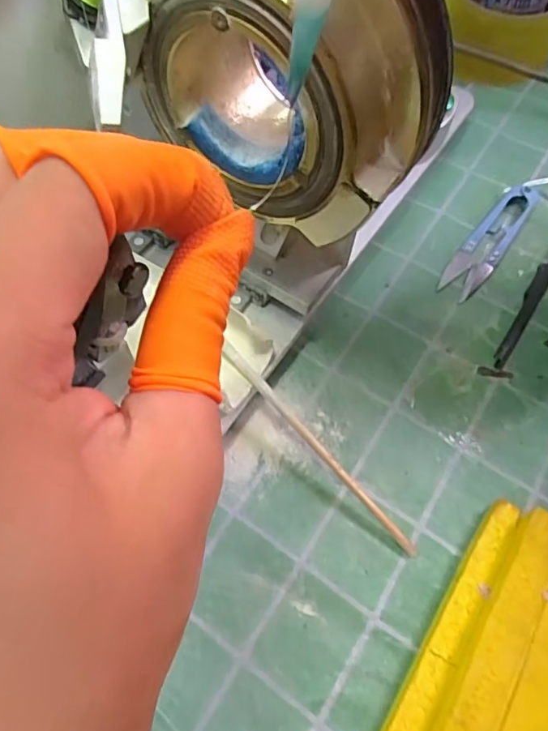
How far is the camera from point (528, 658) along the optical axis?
0.225m

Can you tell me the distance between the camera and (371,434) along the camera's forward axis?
290 millimetres

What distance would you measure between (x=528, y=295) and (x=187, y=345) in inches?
10.72

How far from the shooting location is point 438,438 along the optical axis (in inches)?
11.48

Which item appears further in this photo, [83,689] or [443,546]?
[443,546]

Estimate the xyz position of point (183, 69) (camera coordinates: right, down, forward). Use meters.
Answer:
(-0.036, -0.116, 0.195)

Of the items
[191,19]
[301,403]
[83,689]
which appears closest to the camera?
[83,689]

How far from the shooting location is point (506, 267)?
0.343 meters

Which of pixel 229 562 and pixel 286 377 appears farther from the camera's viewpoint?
pixel 286 377

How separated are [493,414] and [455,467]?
0.040 meters

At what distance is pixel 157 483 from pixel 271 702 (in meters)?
0.178

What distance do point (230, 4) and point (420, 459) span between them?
22.4cm

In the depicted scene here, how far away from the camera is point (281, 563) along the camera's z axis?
25.6 cm

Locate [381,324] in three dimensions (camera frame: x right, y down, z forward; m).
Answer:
(0.062, -0.026, 0.322)

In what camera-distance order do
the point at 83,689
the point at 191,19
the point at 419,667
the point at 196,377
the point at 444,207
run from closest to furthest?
the point at 83,689 < the point at 196,377 < the point at 191,19 < the point at 419,667 < the point at 444,207

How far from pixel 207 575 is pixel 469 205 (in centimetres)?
28.8

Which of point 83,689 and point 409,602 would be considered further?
point 409,602

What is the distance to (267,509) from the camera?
270 mm

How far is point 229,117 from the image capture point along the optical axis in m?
0.218

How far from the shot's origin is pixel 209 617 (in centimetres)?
24.8

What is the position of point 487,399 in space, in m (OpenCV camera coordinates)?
(0.114, 0.017, 0.303)

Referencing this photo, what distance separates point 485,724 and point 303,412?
147 millimetres

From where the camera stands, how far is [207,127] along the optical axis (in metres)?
0.202
